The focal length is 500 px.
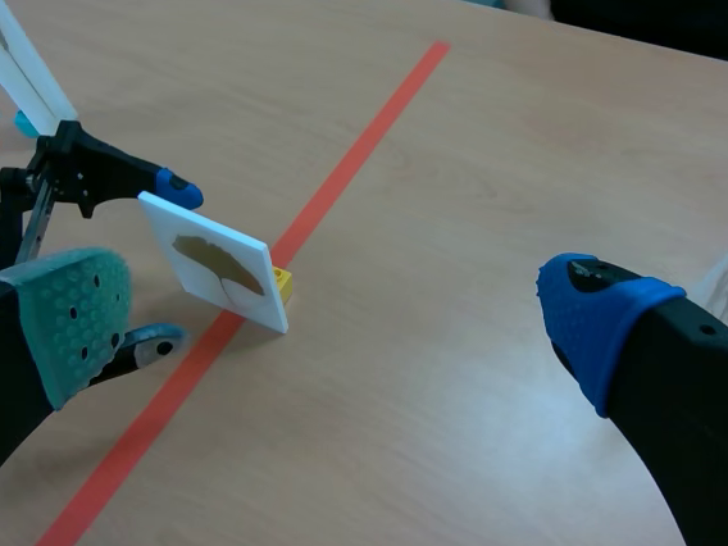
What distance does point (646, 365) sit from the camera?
0.262 feet

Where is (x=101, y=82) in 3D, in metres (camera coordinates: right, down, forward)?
(-0.284, -0.206, 0.543)

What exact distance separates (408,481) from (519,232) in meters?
0.21

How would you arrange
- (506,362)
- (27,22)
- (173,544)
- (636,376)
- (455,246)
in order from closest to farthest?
1. (636,376)
2. (173,544)
3. (506,362)
4. (455,246)
5. (27,22)

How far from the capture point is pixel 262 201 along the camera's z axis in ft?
1.43

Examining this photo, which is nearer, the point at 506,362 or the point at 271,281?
the point at 271,281

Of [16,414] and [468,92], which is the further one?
[468,92]

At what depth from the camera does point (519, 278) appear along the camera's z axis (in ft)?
1.26

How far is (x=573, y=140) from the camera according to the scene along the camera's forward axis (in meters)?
0.47

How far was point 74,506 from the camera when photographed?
1.002 ft

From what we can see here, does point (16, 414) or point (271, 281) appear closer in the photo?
point (16, 414)

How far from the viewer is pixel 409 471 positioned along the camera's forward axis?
0.31 m

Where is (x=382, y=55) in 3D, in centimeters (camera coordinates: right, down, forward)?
(2.1, -24.3, 55.3)

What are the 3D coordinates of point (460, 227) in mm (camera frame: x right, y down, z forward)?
(80, -38, 413)

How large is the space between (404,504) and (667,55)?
1.801ft

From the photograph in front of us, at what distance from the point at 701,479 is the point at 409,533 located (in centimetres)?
25.2

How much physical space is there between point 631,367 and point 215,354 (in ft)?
1.03

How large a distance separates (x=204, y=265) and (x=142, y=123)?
0.25m

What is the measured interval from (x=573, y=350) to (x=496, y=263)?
30.0cm

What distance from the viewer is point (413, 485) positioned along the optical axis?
0.999 feet

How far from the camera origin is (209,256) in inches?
12.70

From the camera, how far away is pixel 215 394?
0.34 m

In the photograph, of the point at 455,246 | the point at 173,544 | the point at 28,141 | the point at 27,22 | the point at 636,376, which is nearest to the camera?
the point at 636,376
